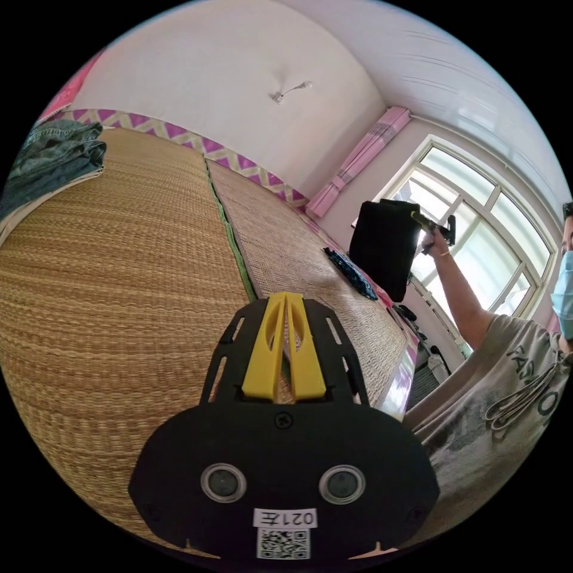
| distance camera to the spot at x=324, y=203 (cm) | 252.6 |
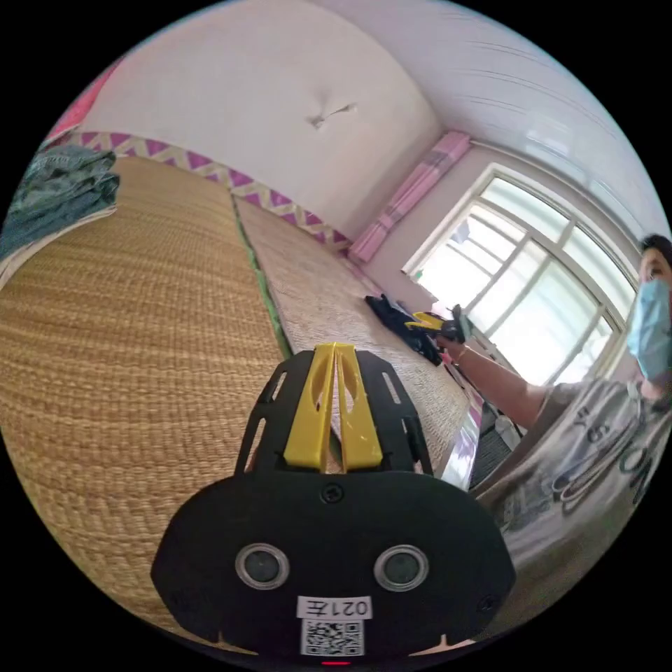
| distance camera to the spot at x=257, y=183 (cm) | 166.6 |
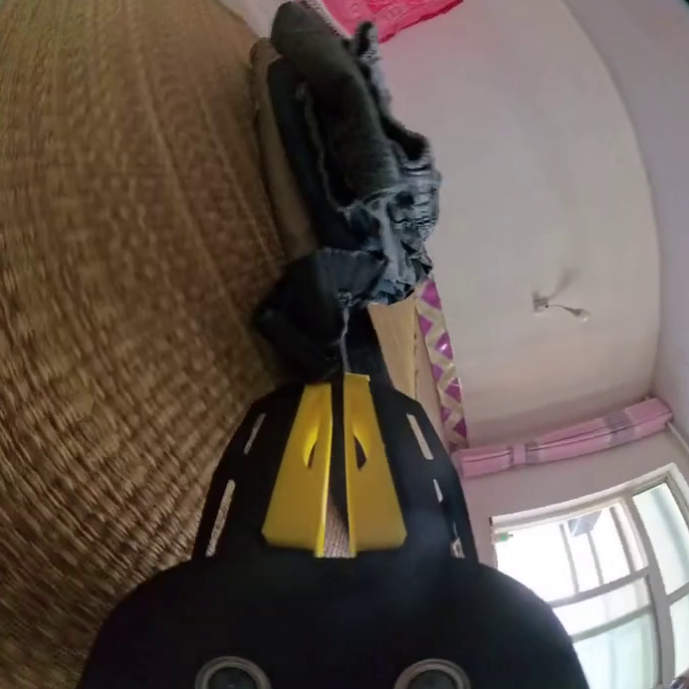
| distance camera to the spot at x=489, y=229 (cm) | 215.3 |
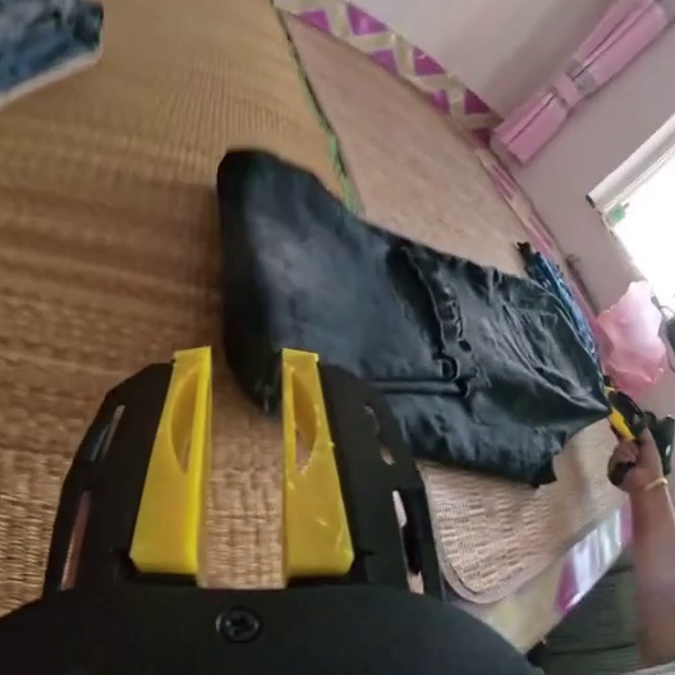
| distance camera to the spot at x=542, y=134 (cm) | 225.9 |
